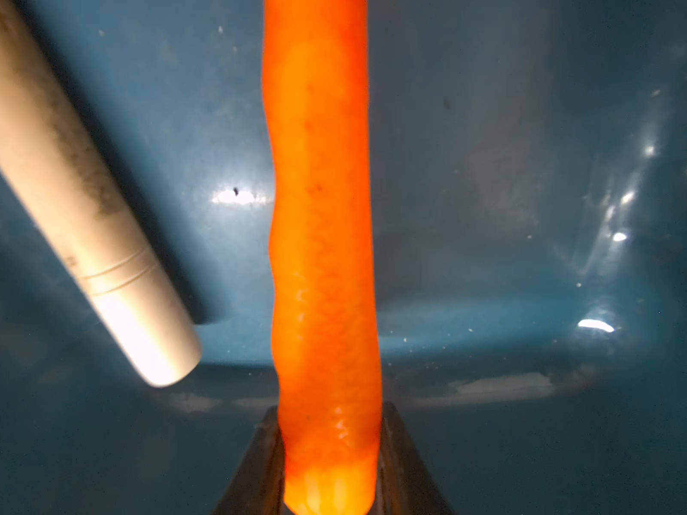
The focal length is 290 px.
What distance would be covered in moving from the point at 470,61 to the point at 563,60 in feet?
0.074

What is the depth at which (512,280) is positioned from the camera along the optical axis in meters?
0.108

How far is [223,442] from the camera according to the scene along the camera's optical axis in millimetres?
136

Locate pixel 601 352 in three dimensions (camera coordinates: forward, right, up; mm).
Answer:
(113, 96, -33)

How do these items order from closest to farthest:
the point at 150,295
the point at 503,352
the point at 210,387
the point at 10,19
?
the point at 10,19
the point at 150,295
the point at 503,352
the point at 210,387

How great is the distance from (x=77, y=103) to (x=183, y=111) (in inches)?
1.33

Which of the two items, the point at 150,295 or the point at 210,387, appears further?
the point at 210,387

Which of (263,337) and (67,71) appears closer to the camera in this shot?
(67,71)

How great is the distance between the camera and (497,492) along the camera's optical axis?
10.6 centimetres

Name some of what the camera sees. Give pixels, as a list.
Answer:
- orange-handled sickle [322,222]

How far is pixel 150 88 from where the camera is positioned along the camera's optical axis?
81 mm

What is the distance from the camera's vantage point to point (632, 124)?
3.15 inches

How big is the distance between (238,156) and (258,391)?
0.109 m

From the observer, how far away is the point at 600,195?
0.296 feet

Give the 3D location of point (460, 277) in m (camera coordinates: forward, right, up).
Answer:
(0.109, 0.043, -0.007)

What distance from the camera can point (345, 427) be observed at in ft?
0.235

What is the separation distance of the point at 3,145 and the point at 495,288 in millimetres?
156

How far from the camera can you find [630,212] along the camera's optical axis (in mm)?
90
